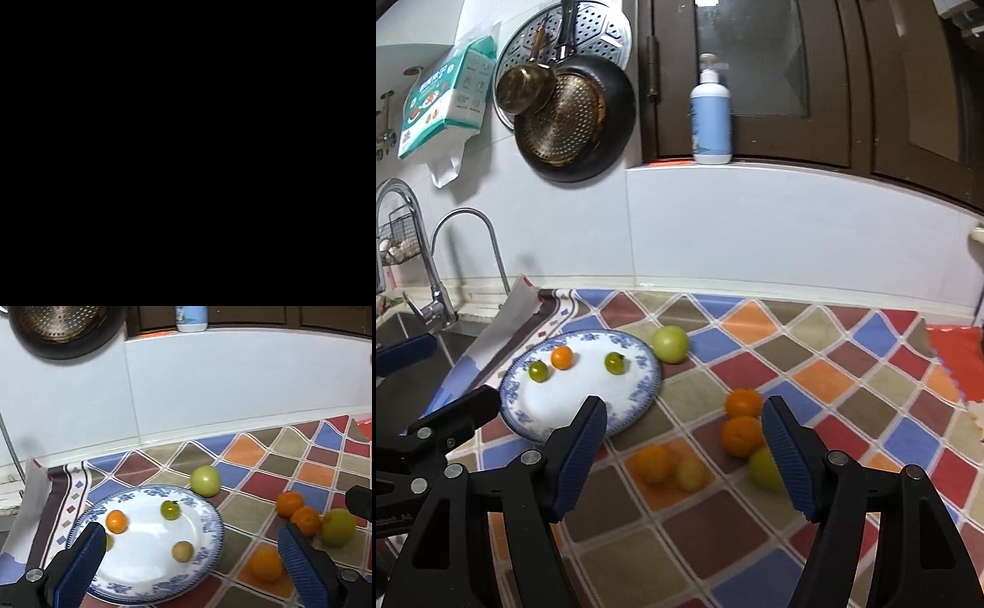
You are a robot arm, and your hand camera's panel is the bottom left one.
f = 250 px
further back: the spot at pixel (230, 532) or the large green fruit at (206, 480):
The large green fruit at (206, 480).
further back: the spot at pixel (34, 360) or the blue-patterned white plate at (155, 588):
The spot at pixel (34, 360).
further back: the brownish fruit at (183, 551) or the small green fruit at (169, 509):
The small green fruit.
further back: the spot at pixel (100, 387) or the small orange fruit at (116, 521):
The spot at pixel (100, 387).
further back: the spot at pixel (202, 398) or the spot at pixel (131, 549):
The spot at pixel (202, 398).
